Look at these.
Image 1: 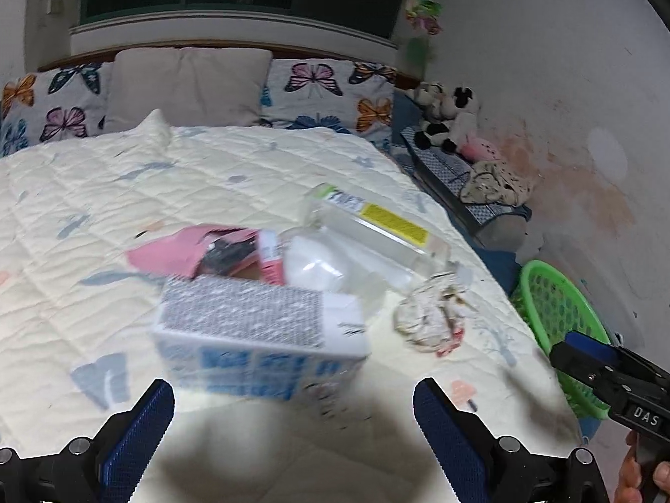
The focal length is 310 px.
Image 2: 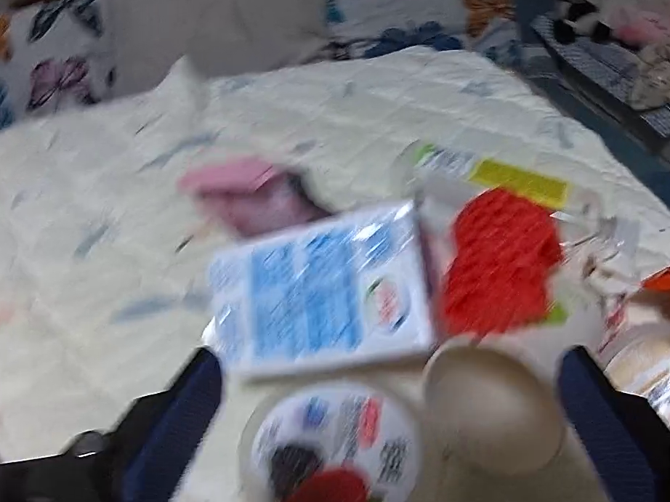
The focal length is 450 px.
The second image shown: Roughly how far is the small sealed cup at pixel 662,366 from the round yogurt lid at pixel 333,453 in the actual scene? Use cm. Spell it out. Seventeen centimetres
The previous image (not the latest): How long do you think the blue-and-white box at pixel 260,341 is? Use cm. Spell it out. Ten centimetres
